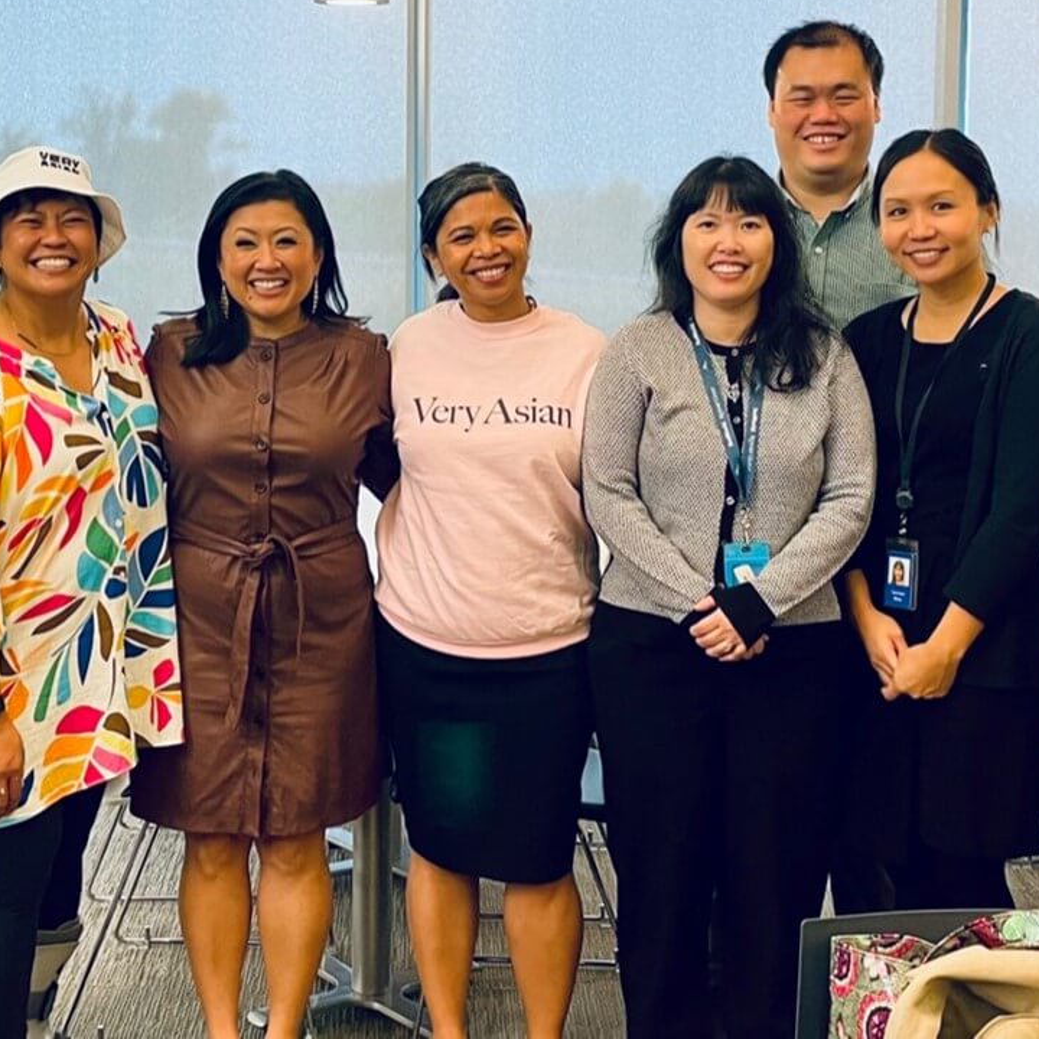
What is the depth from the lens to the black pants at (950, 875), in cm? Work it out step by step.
Edge pixels: (890, 880), (1006, 876)
Physical size across the view: about 18.0 cm
Size in the image = sqrt((1006 - 890)^2 + (880 - 876)^2) = 116 px
Focal length: about 1520 px
Distance = focal length * physical size / size in the image = 1520 * 18.0 / 116 = 235.9 cm
